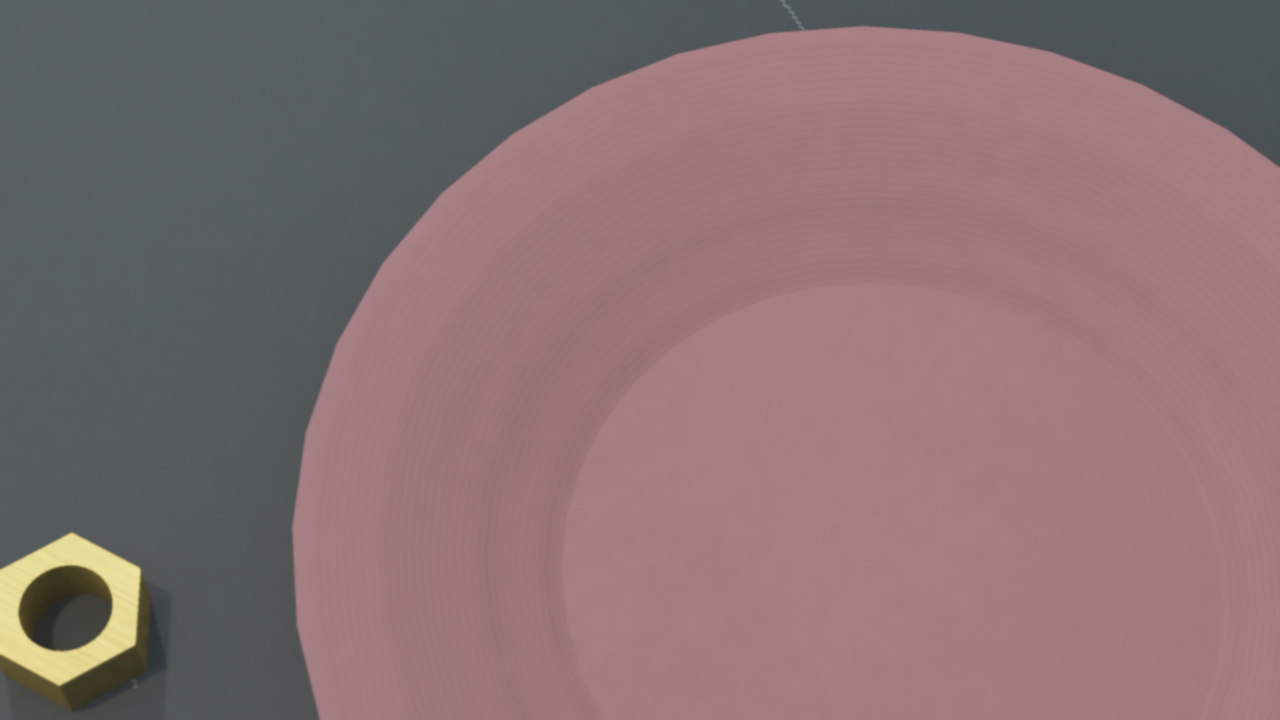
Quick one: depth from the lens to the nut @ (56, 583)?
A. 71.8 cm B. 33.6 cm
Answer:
B.
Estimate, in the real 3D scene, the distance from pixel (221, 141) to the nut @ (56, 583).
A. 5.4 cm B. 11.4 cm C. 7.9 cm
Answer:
C.
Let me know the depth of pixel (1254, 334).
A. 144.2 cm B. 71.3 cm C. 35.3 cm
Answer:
C.
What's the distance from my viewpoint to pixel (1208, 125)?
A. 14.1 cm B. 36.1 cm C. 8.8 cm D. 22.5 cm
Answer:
B.
